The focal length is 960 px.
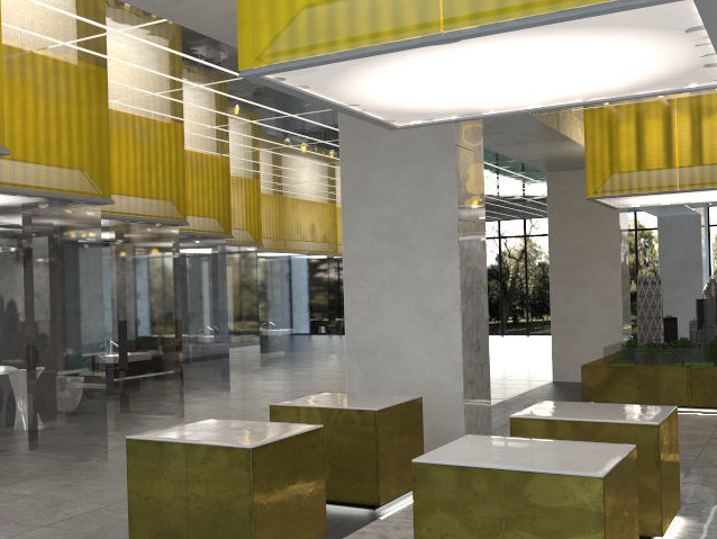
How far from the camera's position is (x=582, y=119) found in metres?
22.5

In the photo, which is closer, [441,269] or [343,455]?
[343,455]

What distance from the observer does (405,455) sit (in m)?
11.7

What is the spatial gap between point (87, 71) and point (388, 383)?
6200 mm

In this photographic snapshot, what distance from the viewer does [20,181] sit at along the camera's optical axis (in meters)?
12.2

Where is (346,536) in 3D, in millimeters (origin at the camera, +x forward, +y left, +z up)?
(9922, 127, -2660)

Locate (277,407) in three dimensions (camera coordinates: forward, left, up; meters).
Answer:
(11.37, 0.92, -1.61)

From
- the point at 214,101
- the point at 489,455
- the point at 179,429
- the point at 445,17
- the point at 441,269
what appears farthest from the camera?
the point at 214,101

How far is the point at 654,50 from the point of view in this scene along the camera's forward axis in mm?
8066

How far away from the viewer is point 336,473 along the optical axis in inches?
438

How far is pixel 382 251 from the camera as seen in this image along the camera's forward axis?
46.7 ft

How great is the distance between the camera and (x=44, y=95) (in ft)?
41.7

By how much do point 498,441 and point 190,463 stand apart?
8.42 feet

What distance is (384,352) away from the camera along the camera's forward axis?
46.6 ft

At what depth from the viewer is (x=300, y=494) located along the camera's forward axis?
904 cm

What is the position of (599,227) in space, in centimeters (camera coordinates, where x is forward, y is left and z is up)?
(2691, -571, 101)

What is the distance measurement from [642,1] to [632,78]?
8.28 ft

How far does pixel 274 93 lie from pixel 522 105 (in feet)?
25.6

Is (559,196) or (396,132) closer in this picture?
(396,132)

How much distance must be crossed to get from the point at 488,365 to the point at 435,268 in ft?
6.27

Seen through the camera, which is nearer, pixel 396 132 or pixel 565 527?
pixel 565 527

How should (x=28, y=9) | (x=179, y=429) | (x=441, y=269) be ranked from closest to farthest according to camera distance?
(x=179, y=429) < (x=28, y=9) < (x=441, y=269)

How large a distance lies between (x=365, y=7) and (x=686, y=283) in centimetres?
4294
